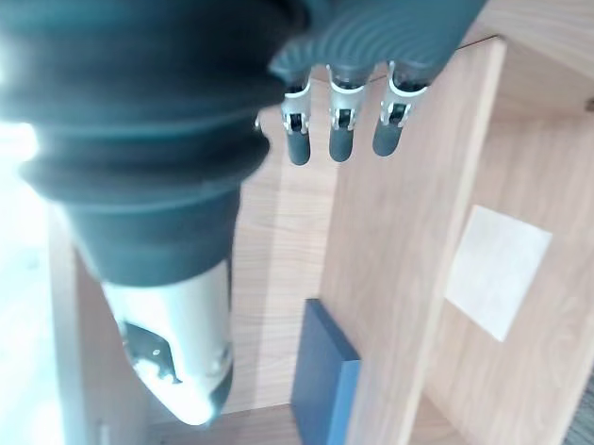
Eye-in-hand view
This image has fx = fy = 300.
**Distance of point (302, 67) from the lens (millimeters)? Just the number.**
88

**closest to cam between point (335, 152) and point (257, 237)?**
point (335, 152)

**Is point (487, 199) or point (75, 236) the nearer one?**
point (75, 236)

